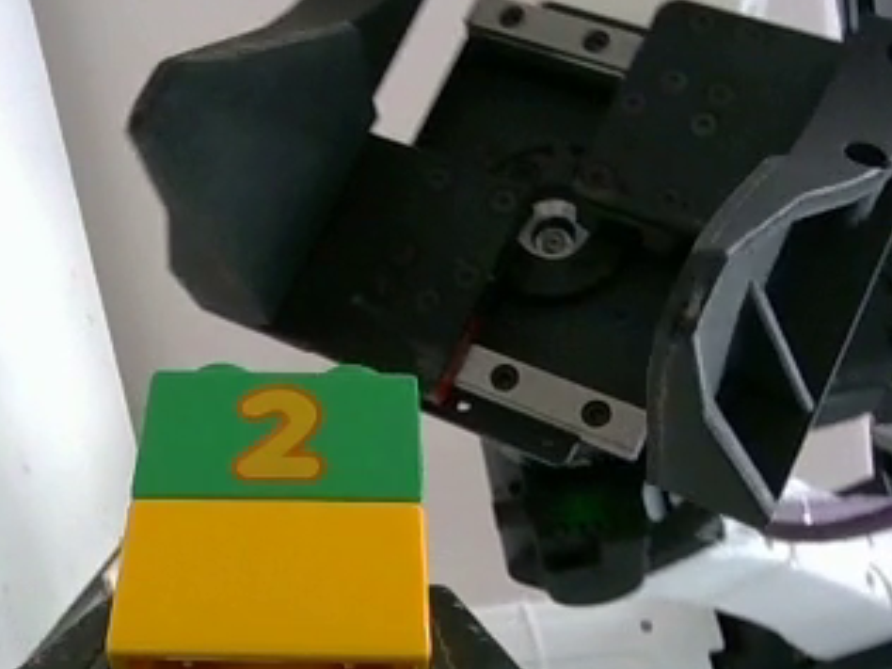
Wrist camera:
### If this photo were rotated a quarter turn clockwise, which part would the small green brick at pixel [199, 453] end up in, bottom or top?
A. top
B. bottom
A. top

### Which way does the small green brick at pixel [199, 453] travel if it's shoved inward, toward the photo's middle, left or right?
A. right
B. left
A. right

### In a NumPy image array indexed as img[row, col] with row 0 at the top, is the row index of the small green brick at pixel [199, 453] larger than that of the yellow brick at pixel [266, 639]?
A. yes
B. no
B. no

